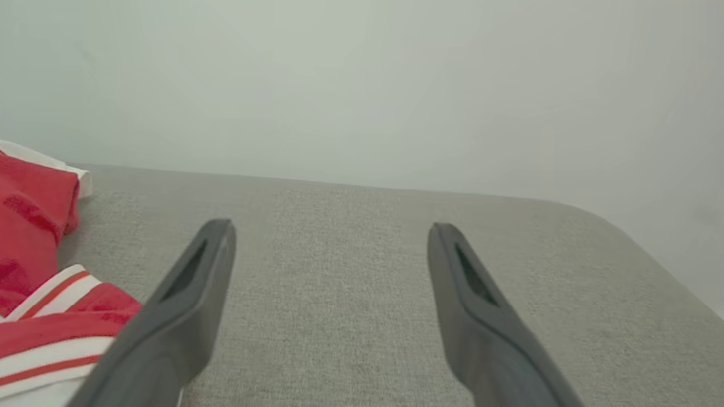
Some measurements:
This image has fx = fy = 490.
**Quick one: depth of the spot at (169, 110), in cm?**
Approximately 62.6 cm

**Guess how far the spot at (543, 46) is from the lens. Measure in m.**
Approximately 0.623 m

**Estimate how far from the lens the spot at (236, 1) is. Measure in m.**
Approximately 0.566 m

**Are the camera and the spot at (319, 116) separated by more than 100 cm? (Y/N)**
N

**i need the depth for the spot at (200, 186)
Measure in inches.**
Approximately 17.4 in

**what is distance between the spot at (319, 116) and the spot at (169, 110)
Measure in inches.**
Approximately 7.9 in

